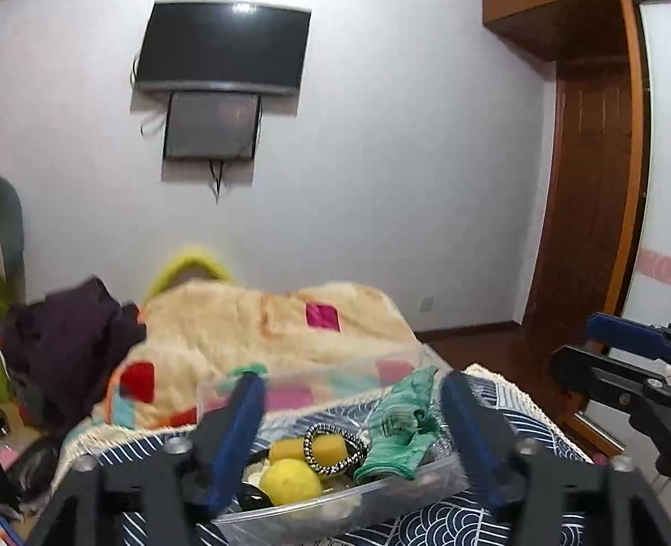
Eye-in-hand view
the spot at x=74, y=347 compared to the beige blanket @ x=263, y=331, nearer: The spot at x=74, y=347.
relative depth the wooden door @ x=595, y=209 wrt the green knitted cloth @ x=398, y=444: 142 cm.
the spot at x=163, y=154 camera range: 126 cm.
